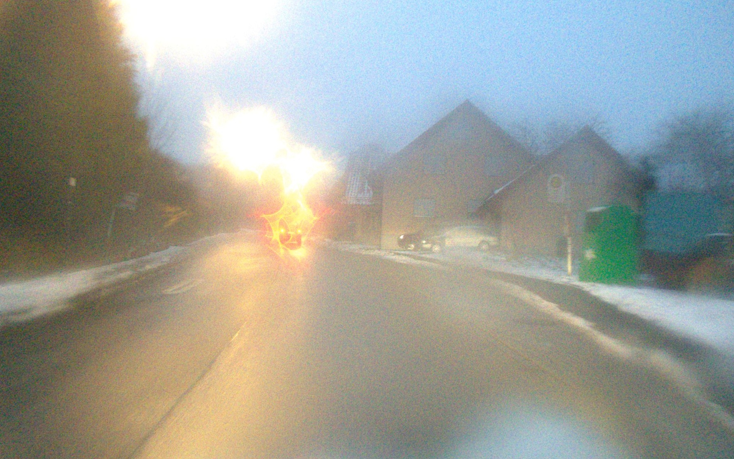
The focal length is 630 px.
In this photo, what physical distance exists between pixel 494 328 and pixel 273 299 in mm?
5107

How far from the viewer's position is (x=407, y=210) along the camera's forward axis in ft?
136

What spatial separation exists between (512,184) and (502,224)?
2.33 metres

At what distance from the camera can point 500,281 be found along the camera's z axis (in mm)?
18881

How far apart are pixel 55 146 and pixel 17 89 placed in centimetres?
165

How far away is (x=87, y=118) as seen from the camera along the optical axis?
17.8m

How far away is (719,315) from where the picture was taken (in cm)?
1047

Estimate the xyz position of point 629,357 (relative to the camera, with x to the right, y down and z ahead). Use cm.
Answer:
(319, 148, 764)

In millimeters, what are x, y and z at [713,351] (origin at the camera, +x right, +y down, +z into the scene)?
(4294, 1441, 7771)

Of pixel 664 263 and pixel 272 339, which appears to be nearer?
pixel 272 339

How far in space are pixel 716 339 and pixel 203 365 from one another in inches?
263

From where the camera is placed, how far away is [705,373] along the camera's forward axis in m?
6.57

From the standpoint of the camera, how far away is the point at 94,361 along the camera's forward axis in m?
7.17

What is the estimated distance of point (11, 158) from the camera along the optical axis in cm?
1642

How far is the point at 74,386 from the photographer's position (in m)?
6.23

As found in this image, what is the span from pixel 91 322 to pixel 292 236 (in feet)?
126

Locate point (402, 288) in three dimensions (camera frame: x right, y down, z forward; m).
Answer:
(0.94, 1.48, 16.73)

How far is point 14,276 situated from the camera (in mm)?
14419

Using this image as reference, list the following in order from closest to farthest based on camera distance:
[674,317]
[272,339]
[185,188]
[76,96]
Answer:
[272,339], [674,317], [76,96], [185,188]

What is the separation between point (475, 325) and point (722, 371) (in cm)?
424

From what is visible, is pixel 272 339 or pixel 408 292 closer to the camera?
pixel 272 339

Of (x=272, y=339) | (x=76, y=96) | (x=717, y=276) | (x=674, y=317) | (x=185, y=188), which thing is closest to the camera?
(x=272, y=339)

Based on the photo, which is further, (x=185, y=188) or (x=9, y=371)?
(x=185, y=188)
